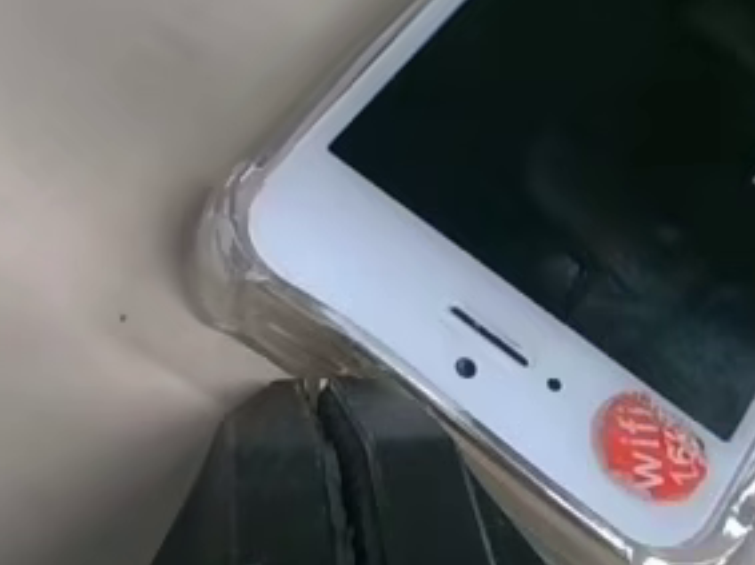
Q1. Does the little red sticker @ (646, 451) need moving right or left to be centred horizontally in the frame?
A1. left

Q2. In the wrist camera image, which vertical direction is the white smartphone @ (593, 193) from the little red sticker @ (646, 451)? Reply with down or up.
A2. up

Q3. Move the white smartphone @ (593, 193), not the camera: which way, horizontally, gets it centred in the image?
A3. left

